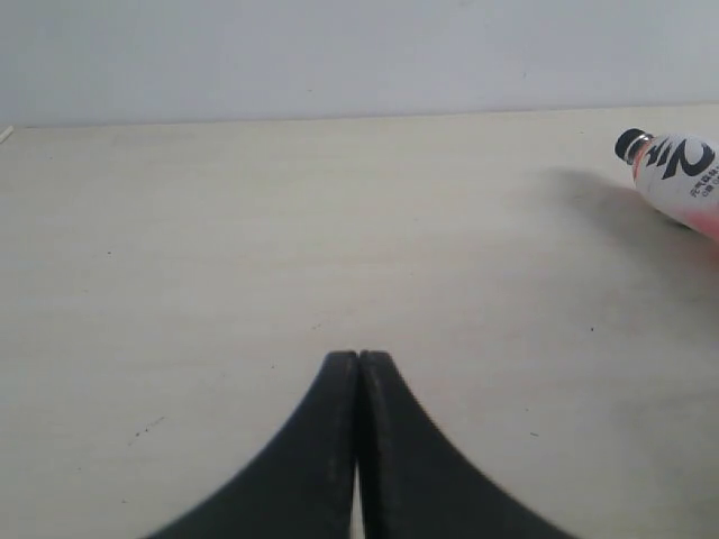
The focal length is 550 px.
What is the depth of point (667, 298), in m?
0.394
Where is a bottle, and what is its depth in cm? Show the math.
Location: (675, 167)
Opposite edges: (664, 213), (674, 134)
Size in pixels = √((674 - 664)² + (213 - 134)²) = 80 px
Physical size ≈ 6.5 cm
Depth = focal length · physical size / size in pixels = 550 · 6.5 / 80 = 44.7 cm
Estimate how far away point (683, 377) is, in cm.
33.6
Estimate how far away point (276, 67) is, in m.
0.628
